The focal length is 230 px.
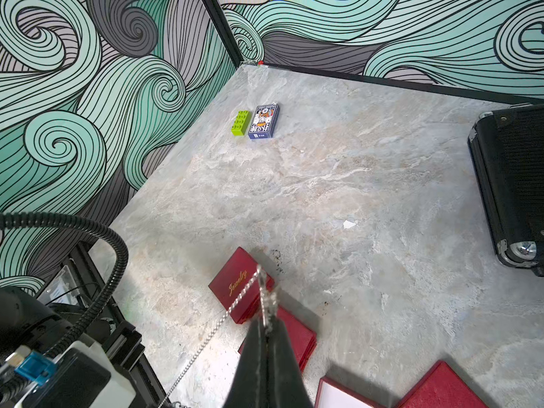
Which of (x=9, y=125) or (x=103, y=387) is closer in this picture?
(x=103, y=387)

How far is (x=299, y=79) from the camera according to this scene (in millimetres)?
619

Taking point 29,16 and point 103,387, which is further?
point 29,16

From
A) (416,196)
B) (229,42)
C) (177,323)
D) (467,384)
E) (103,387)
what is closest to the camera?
(103,387)

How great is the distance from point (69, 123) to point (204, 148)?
313 mm

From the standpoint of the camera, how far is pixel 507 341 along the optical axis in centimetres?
28.5

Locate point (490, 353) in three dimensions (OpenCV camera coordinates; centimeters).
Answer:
(26.1, 16.8, 28.5)

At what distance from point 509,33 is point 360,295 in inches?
17.87

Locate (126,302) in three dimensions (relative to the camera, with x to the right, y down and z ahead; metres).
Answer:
(-0.313, 0.196, 0.482)

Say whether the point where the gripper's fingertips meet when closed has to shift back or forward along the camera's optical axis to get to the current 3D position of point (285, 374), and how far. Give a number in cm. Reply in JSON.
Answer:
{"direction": "back", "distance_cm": 2.8}

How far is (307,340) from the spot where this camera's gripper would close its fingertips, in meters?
0.26

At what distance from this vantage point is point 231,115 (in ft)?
2.11

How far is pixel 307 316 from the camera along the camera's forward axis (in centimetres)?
36.1

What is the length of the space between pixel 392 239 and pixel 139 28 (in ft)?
2.40

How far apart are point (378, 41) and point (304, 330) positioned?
1.788 feet

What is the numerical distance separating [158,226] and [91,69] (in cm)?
37.9

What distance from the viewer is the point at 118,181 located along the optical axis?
65.3 centimetres

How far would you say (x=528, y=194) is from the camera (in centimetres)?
28.8

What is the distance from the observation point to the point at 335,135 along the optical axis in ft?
1.63

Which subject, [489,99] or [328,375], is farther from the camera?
[489,99]

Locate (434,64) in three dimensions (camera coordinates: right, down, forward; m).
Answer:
(0.322, -0.260, 0.465)

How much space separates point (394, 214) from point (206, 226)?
36.6cm

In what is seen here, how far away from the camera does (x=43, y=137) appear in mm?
499

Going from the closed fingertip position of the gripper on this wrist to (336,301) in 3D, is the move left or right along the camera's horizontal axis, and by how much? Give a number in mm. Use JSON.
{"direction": "right", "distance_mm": 101}

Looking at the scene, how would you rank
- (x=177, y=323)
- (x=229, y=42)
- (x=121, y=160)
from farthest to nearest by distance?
1. (x=229, y=42)
2. (x=121, y=160)
3. (x=177, y=323)

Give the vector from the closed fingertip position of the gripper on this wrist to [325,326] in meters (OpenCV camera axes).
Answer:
(0.083, 0.122, 0.253)

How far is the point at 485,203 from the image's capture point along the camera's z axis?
331 mm
